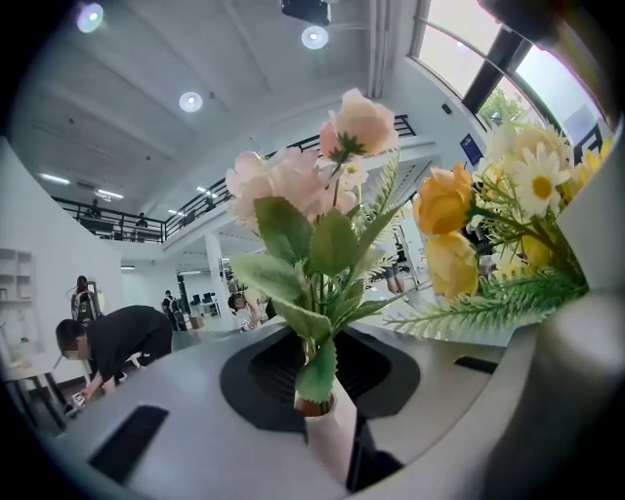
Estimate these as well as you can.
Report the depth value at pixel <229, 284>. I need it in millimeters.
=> Close to 2953 mm.
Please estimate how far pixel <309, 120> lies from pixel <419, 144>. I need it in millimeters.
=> It comes to 2664 mm.
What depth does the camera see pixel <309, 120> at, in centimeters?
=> Somewhere near 305.8 cm.
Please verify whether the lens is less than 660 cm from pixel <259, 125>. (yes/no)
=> Yes
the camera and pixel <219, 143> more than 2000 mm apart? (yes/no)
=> Yes
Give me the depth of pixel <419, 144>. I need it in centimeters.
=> Estimated at 213.3 cm.
